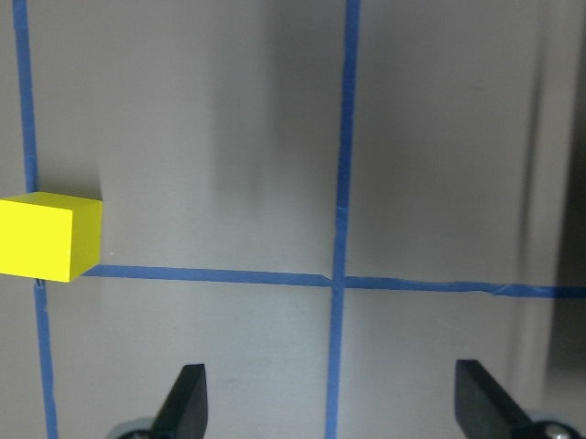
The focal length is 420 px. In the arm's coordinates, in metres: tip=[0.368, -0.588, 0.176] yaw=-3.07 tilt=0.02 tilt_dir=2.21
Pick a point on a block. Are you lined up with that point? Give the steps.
Block: pixel (49, 230)
Spot straight below the gripper: (309, 262)
Offset right in the picture ≈ -0.176 m
Offset up in the picture ≈ 0.038 m
Picture right, in the arm's axes = (cos(yaw), sin(yaw)) = (cos(-3.07), sin(-3.07)) = (-0.997, -0.072)
Picture up, in the arm's axes = (-sin(yaw), cos(yaw)) = (0.072, -0.997)
Move = offset right × picture right + offset up × picture up = -0.176 × (-0.997, -0.072) + 0.038 × (0.072, -0.997) = (0.178, -0.025) m
Target = tip + move = (0.368, -0.588) + (0.178, -0.025) = (0.546, -0.613) m
Distance to move = √(0.178² + (-0.025)²) = 0.180 m
Lined up (within 0.02 m)? 0.180 ≥ 0.02, so no
